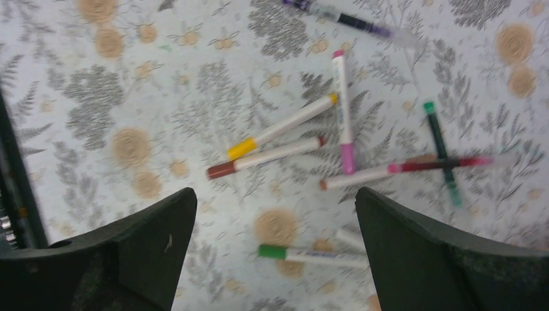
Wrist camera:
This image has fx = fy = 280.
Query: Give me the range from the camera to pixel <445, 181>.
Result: 29.7cm
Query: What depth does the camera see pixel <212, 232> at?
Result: 29.6cm
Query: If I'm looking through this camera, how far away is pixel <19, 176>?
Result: 28.9cm
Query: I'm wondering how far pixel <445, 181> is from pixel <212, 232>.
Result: 25.4cm
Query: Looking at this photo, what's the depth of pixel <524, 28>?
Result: 28.8cm
